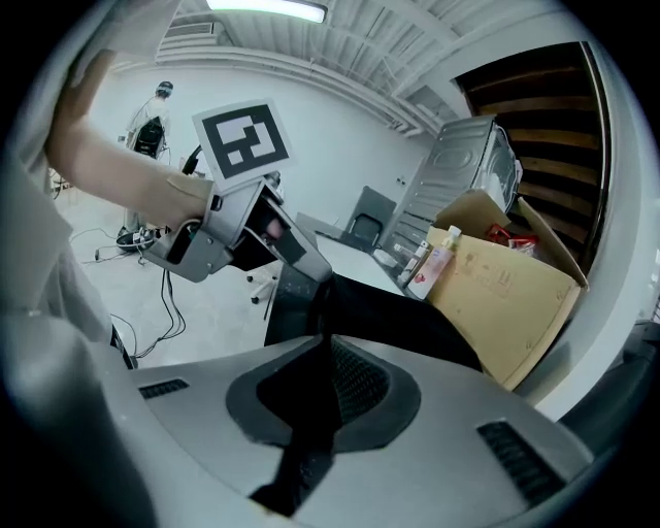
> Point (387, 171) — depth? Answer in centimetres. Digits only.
225
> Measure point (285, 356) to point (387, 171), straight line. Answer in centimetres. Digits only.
281
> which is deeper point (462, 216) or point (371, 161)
point (371, 161)
